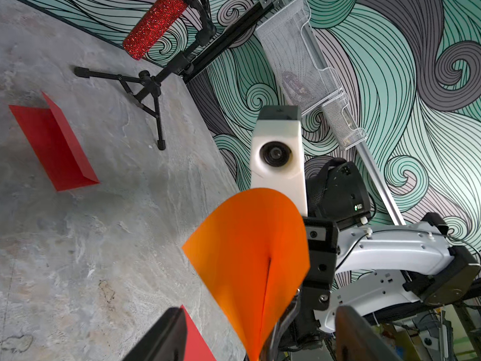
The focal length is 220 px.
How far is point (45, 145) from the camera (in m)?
0.305
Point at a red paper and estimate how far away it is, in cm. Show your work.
Location: (45, 126)
Edge pixels: (36, 154), (73, 133)
Size in pixels = √((73 - 36)² + (154 - 133)²) = 43 px
Physical size ≈ 5.8 cm
Distance from the camera = focal length · physical size / size in pixels = 220 · 5.8 / 43 = 29.7 cm
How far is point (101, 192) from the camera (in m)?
0.347
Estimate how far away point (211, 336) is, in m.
0.406
